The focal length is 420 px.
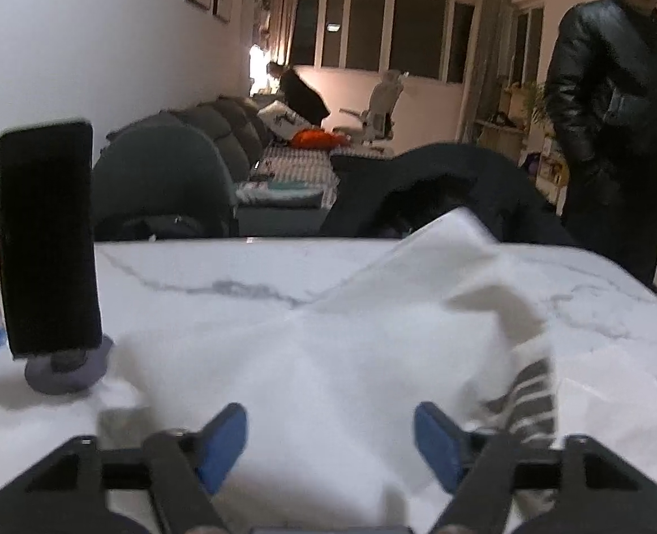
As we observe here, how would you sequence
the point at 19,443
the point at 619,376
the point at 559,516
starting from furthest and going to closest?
the point at 619,376
the point at 19,443
the point at 559,516

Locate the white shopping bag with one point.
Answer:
[349,341]

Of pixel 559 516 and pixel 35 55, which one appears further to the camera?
pixel 35 55

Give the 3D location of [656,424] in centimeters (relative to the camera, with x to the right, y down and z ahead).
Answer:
(29.0, 12.9, 26.6)

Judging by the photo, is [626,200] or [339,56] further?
[339,56]

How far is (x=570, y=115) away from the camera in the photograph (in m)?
0.989

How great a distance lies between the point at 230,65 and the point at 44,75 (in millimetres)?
2617

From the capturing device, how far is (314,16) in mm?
4470

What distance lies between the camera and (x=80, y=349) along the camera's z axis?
26.4 centimetres

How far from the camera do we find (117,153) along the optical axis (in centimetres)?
105.5

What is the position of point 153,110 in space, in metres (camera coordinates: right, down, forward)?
(-0.787, -0.726, 1.706)

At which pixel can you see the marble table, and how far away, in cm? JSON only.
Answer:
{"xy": [218, 274], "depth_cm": 46.5}

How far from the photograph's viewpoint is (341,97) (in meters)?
4.666

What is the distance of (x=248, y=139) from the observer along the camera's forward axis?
8.744 feet

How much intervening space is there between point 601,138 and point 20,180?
1.260 metres

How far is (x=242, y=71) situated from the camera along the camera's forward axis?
361.6 cm

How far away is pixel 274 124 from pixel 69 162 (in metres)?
3.293

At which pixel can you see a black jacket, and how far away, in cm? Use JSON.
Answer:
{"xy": [615, 109], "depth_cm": 90.8}

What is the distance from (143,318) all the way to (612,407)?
17.35 inches

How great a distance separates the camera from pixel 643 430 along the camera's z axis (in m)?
0.262
